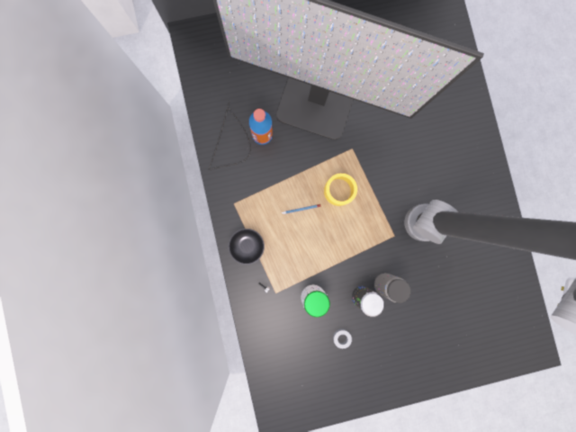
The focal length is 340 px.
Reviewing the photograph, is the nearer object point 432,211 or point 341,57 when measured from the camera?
point 341,57

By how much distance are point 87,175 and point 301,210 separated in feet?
1.89

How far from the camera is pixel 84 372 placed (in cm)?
58.9

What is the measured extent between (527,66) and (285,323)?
1868 millimetres

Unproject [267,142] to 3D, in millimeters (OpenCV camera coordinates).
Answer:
(-64, -230, 1060)

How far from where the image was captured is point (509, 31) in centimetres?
180.1

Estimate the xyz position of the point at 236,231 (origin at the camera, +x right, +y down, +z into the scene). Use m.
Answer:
(-0.155, 0.047, 1.013)

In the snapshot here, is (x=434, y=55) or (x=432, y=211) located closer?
(x=434, y=55)

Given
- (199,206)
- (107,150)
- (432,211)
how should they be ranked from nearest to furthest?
(107,150), (432,211), (199,206)

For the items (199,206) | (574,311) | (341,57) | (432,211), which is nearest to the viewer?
(574,311)

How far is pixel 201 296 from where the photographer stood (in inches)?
57.64

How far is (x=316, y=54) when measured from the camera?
0.77m

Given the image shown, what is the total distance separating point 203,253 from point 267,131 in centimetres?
92.3

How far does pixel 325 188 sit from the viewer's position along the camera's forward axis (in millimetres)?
1031

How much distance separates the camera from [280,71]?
35.90 inches

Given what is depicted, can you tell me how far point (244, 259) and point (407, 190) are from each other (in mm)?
557

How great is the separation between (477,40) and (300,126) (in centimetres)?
137.6

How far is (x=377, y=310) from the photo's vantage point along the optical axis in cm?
92.7

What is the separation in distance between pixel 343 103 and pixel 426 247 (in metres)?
0.53

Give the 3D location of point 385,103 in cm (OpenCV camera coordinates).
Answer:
(26.0, -29.9, 89.9)

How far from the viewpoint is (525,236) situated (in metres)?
0.65

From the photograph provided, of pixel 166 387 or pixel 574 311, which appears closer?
pixel 574 311

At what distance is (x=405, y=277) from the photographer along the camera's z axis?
105.7 cm
